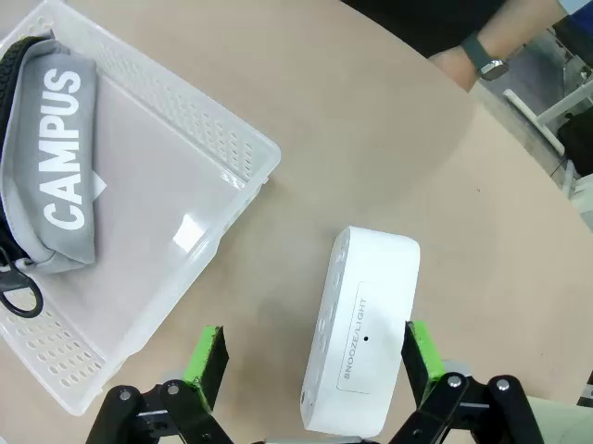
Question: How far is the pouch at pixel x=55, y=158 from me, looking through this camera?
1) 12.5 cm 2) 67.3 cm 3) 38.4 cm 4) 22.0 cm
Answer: 4

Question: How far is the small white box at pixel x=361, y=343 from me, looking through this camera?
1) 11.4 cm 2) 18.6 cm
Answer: 2

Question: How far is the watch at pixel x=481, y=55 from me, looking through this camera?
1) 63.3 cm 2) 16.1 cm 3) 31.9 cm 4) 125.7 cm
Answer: 3

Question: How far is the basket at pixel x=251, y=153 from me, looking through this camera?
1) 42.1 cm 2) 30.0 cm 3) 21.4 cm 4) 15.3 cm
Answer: 3

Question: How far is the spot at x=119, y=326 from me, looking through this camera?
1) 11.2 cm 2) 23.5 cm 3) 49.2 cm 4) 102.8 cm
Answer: 2

